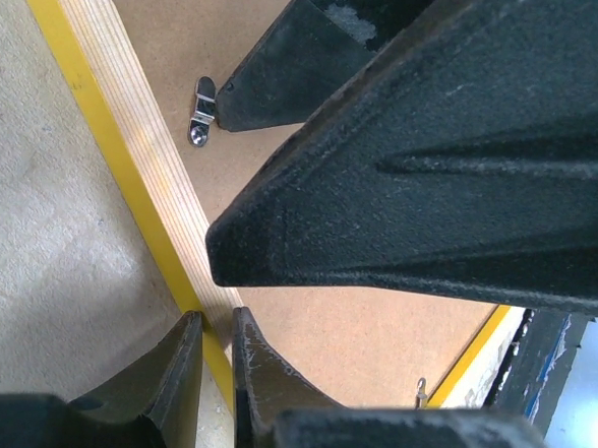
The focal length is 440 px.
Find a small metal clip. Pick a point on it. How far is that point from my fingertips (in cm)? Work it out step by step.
Where the fingertips would meet: pixel (218, 318), depth ~ 14.8 cm
Small metal clip: pixel (206, 89), depth ~ 15.1 cm
Forward = object depth - fingertip depth = 15.1 - 14.8 = 0.3 cm
Right of the fingertips ~ -0.4 cm
Down from the fingertips ~ -7.8 cm
Distance = sqrt(forward**2 + right**2 + down**2) = sqrt(0.3**2 + (-0.4)**2 + (-7.8)**2) = 7.8 cm
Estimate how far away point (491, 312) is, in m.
0.304
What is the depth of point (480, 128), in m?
0.062
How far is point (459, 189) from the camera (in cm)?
6.8
